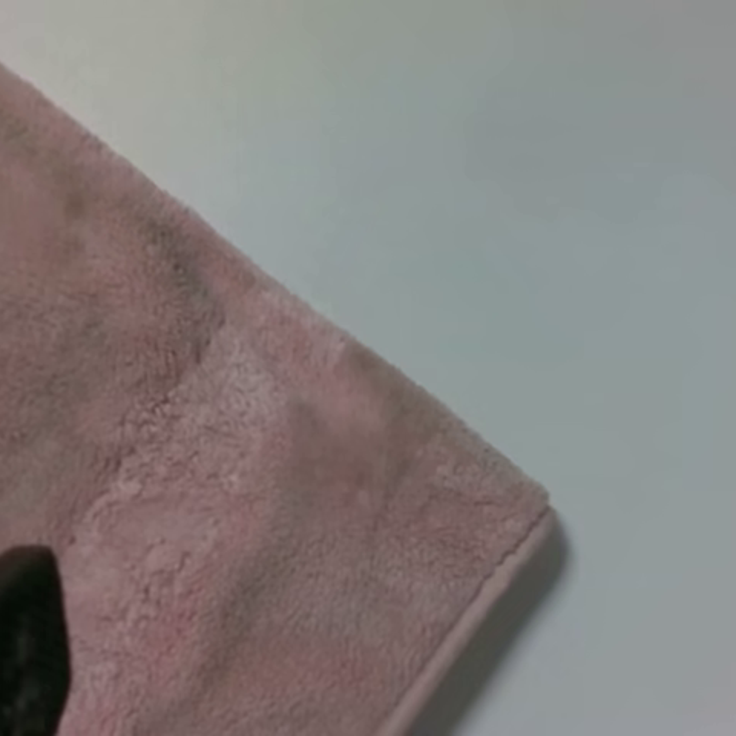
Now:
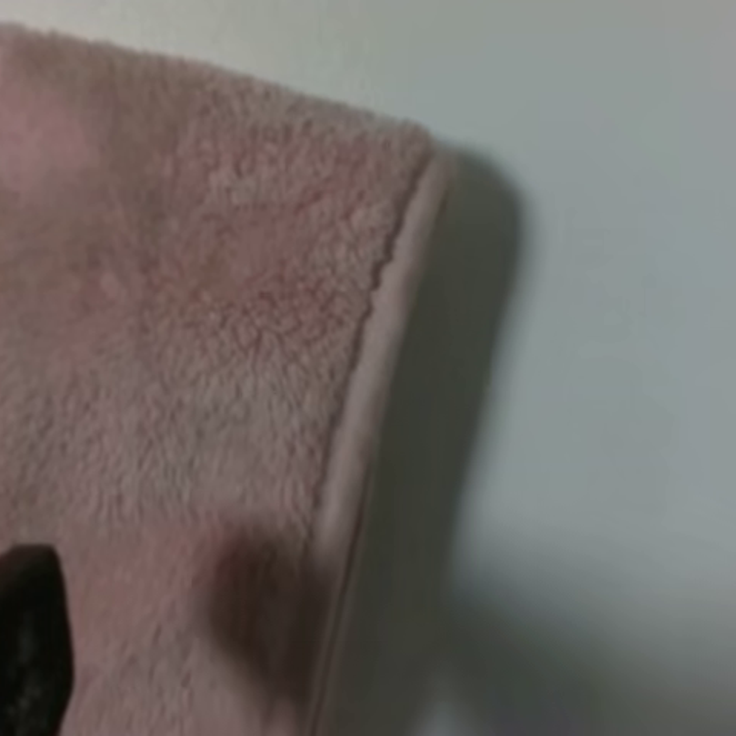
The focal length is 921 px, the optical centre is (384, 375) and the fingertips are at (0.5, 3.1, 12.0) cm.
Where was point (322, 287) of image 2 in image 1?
[473, 550]
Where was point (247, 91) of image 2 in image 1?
[465, 430]
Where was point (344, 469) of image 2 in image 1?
[443, 656]
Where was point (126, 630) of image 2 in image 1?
[278, 695]
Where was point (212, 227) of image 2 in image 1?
[427, 492]
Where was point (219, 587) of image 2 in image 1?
[345, 695]
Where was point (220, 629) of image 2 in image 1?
[330, 719]
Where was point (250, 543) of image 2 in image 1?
[373, 676]
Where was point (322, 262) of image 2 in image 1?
[480, 538]
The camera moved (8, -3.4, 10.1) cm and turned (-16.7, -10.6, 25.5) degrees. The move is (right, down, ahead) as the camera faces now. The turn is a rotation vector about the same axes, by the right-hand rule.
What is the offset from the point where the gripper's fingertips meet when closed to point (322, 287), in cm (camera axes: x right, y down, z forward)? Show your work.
Match in image 1: (473, 550)
Lens distortion: small
Without the rotation = (473, 550) rotated by (16.7, 10.6, -25.5) degrees = (654, 193)
Disparity in x = 654 − 322 = 332 px
Pixels from centre = 654 − 384 = 270 px
Depth = (focal length × move right − pixels from centre × move ahead) ÷ disparity = (921 × 8 − 270 × 10.1) ÷ 332 = (7368 − 2727) ÷ 332 = 4641 ÷ 332 = 14.0 cm
Right of the camera = (x − centre x) × depth ÷ focal length = (322 − 384) × 14.0 ÷ 921 = -0.9 cm
Down from the camera = (y − centre y) × depth ÷ focal length = (287 − 375) × 14.0 ÷ 921 = -1.3 cm
Offset = (right, down, depth) − fingertips = (-0.9, -1.3, 14.0) − (0.5, 3.1, 12.0) = (-1.4, -4.4, 2.0) cm
Between the fingers? no
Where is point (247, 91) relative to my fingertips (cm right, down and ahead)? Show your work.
Match in image 1: (465, 430)
Lens distortion: small
Without the rotation = (465, 430) rotated by (16.7, 10.6, -25.5) degrees = (598, 80)
Disparity in x = 598 − 247 = 351 px
Pixels from centre = 598 − 384 = 214 px
Depth = (focal length × move right − pixels from centre × move ahead) ÷ disparity = (921 × 8 − 214 × 10.1) ÷ 351 = (7368 − 2161.4) ÷ 351 = 5206.6 ÷ 351 = 14.8 cm
Right of the camera = (x − centre x) × depth ÷ focal length = (247 − 384) × 14.8 ÷ 921 = -2.2 cm
Down from the camera = (y − centre y) × depth ÷ focal length = (91 − 375) × 14.8 ÷ 921 = -4.6 cm
Offset = (right, down, depth) − fingertips = (-2.2, -4.6, 14.8) − (0.5, 3.1, 12.0) = (-2.7, -7.7, 2.8) cm
Between the fingers? no
